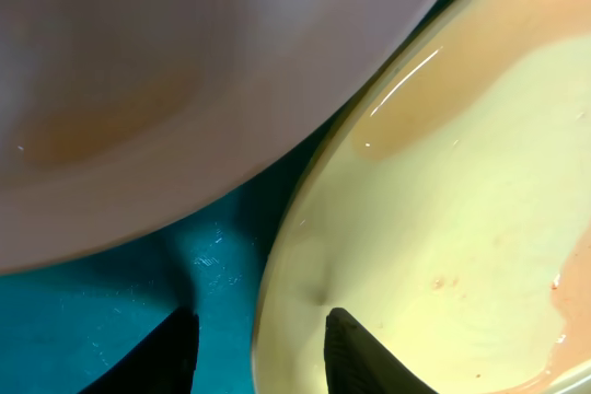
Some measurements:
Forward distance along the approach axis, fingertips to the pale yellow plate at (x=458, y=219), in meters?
0.012 meters
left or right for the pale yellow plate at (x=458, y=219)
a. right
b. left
a
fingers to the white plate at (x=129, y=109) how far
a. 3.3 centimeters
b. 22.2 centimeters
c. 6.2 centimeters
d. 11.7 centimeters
c
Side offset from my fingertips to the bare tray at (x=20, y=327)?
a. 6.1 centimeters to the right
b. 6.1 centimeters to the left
b
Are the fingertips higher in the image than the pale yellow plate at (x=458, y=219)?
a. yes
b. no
b
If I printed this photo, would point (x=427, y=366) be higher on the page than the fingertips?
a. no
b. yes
a
